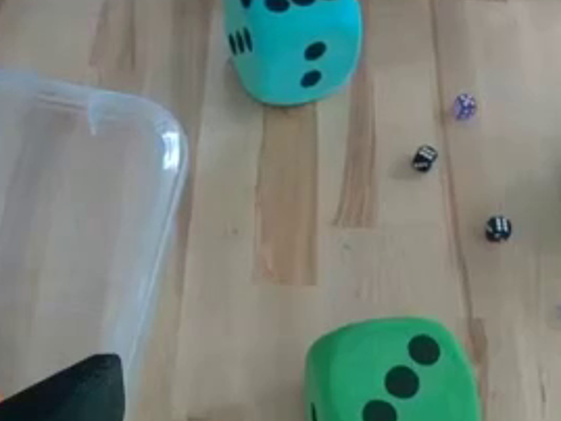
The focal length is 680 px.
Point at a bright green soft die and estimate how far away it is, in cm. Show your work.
Position in the image: (391, 378)
Edge pixels: (310, 413), (476, 396)
Apparent span = √((476 − 310)² + (413 − 396)²) = 167 px
True span ≈ 8.4 cm
Depth = focal length × true span ÷ apparent span = 680 × 8.4 ÷ 167 = 34.2 cm
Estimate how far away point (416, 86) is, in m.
0.544
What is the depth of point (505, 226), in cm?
47.6
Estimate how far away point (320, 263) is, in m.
0.457
